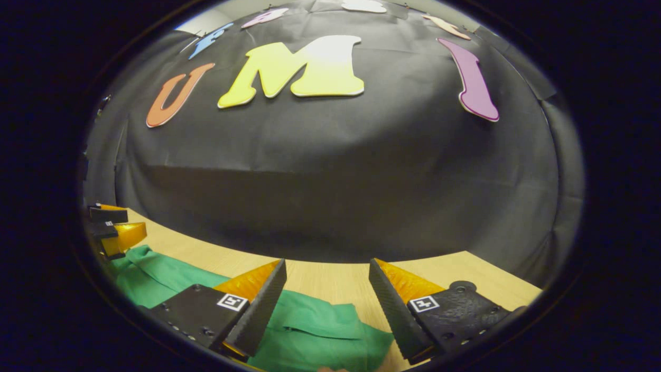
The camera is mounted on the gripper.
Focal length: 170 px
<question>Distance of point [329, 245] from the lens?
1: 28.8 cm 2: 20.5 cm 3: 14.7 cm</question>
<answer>1: 28.8 cm</answer>
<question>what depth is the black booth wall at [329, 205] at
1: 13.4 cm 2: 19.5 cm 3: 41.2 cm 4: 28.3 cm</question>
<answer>4: 28.3 cm</answer>
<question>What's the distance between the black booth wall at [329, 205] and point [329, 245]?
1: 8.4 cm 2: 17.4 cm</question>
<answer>1: 8.4 cm</answer>
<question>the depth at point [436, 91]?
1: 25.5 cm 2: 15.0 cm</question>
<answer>1: 25.5 cm</answer>
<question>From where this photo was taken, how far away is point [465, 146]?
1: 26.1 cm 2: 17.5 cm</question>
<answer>1: 26.1 cm</answer>
